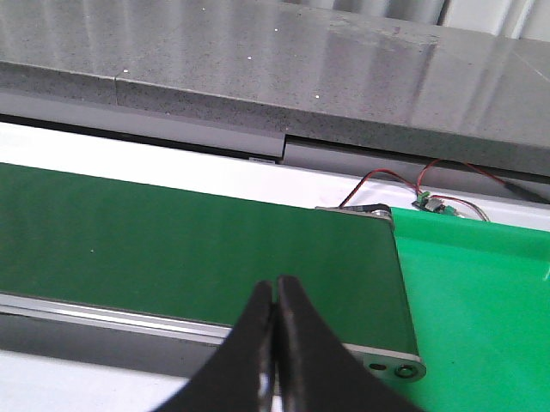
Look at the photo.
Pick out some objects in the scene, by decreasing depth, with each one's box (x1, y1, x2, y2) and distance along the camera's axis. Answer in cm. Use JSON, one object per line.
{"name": "gray stone slab", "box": [0, 0, 550, 176], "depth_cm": 65.7}
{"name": "bright green panel", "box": [394, 209, 550, 412], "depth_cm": 43.7}
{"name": "bright green panel", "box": [0, 165, 417, 354], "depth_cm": 34.6}

